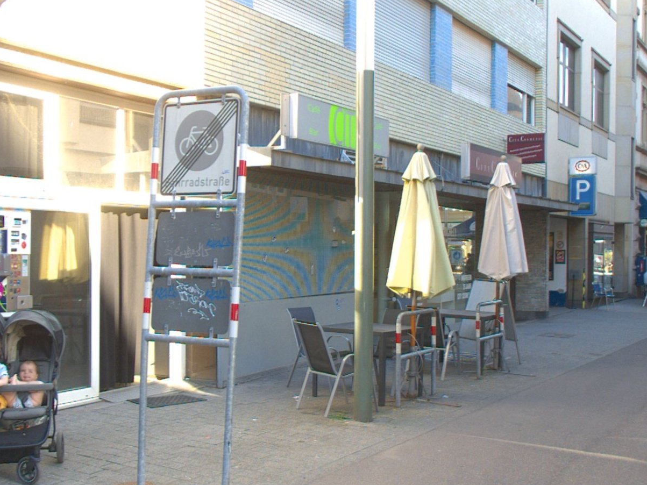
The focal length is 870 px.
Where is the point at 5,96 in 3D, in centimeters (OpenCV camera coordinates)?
(-298, -130, 796)

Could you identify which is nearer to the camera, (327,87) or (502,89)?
(327,87)

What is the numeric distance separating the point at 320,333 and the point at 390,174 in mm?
2786

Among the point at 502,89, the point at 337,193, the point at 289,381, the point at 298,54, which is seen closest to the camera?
the point at 289,381

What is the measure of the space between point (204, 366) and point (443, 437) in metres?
3.37

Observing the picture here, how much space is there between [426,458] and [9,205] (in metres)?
4.26

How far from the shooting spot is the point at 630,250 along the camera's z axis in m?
32.4

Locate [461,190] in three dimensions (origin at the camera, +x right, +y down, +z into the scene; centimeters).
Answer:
(228, -82, 1466)

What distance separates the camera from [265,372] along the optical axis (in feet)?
35.4

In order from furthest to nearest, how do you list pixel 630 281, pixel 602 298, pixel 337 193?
pixel 630 281 > pixel 602 298 > pixel 337 193

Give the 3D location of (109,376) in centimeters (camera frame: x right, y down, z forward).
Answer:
(-230, 137, 922)

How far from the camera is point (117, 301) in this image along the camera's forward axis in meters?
9.40

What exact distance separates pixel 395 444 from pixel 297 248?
4626 mm

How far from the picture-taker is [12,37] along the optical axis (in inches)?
287

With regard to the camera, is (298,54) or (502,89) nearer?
(298,54)

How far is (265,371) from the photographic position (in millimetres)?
10782

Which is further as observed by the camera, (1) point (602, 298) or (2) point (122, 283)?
(1) point (602, 298)

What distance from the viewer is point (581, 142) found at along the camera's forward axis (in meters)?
25.6

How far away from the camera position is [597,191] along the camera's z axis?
1082 inches

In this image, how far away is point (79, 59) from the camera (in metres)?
8.06

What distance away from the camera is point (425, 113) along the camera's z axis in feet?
50.2

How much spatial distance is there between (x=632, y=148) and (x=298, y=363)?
2339 centimetres

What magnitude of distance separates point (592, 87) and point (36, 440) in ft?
78.3
